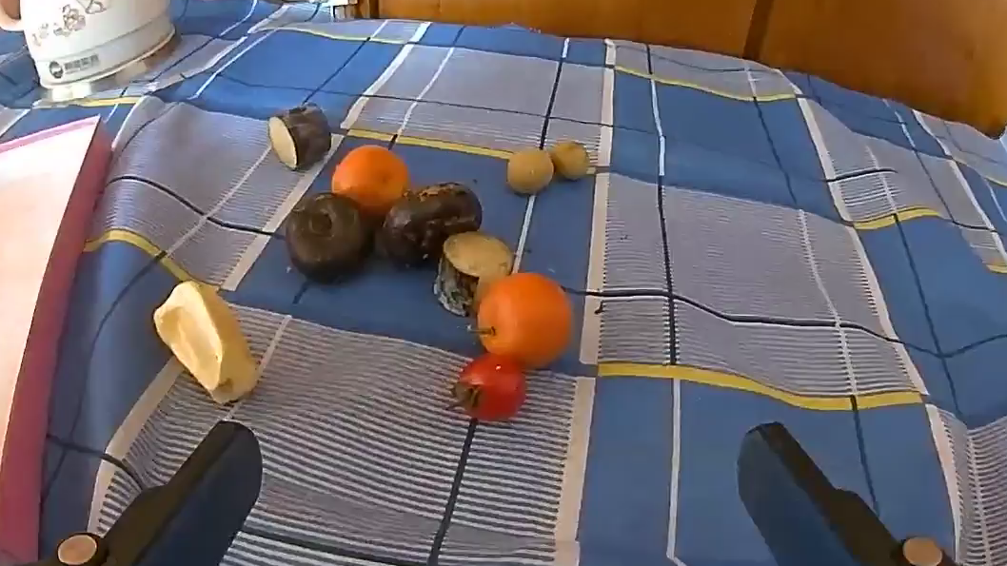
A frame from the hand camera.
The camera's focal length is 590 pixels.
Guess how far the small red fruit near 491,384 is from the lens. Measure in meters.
roughly 0.213 metres

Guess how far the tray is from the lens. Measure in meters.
roughly 0.273 metres

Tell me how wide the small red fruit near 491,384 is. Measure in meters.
roughly 0.027 metres

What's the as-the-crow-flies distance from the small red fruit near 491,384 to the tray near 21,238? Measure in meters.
roughly 0.303 metres

